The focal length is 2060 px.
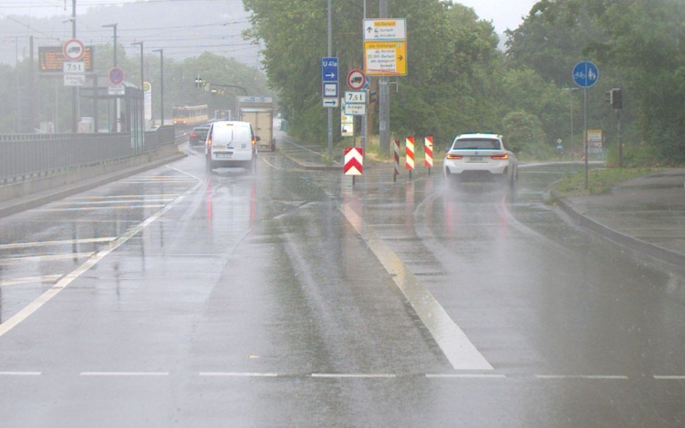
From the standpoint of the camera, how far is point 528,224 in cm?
5309

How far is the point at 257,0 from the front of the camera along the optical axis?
56631 mm

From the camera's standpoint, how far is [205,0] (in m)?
56.6

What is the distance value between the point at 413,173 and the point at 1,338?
46338 millimetres

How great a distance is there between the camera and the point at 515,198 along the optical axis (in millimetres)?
52938

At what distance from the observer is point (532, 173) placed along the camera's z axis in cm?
5485

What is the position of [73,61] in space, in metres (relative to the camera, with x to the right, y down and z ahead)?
(-7.29, -4.11, 55.61)

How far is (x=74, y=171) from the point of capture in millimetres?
47689

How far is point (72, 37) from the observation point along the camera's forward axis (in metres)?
55.6

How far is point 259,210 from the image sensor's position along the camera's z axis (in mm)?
70549

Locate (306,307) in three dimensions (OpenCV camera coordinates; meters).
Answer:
(-1.00, 2.56, 56.82)

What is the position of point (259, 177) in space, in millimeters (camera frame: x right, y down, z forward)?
(-2841, -1237, 70388)

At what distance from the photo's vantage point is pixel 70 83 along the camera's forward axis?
55.6m
